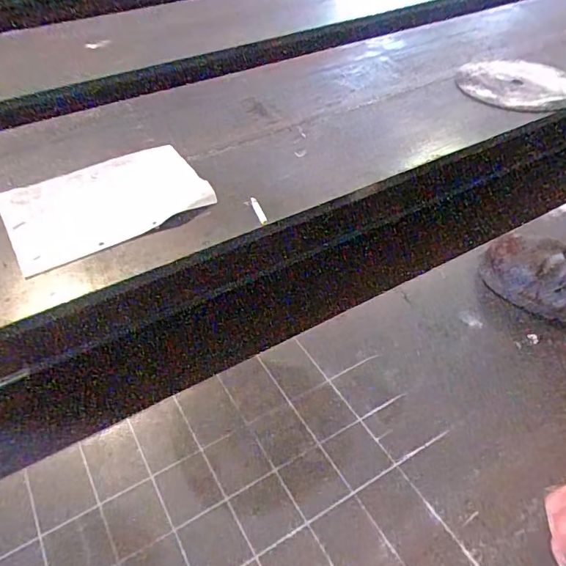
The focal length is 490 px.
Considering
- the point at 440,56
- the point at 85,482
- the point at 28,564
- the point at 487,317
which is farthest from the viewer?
the point at 440,56

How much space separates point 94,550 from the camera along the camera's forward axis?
401 mm

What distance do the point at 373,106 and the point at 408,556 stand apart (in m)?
0.82

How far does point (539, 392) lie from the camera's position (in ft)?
1.66

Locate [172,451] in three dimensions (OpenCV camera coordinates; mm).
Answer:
(-105, 160, 462)

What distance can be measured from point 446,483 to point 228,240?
41.8 cm

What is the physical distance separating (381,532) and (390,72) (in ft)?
3.19

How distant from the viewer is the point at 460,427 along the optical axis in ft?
1.57

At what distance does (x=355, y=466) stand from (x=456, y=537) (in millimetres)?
100

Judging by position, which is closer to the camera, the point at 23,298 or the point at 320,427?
the point at 320,427

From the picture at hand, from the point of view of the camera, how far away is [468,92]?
102.4cm

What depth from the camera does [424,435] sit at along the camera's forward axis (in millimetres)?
474

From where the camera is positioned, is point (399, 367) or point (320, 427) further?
point (399, 367)

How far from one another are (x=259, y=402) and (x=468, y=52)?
1062mm

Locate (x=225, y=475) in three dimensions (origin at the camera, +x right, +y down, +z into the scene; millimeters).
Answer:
(-53, 178, 448)

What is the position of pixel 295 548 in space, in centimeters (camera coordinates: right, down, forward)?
(1.1, 22.0, 40.4)

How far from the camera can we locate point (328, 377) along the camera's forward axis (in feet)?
1.71

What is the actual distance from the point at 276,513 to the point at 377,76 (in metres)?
0.94

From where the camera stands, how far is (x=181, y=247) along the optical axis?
26.48 inches

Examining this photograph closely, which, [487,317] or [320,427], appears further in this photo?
[487,317]

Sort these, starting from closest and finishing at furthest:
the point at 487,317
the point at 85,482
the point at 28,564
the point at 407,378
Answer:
the point at 28,564
the point at 85,482
the point at 407,378
the point at 487,317

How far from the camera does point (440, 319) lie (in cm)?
57.6

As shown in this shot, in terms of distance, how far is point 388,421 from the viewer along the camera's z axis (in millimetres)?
487
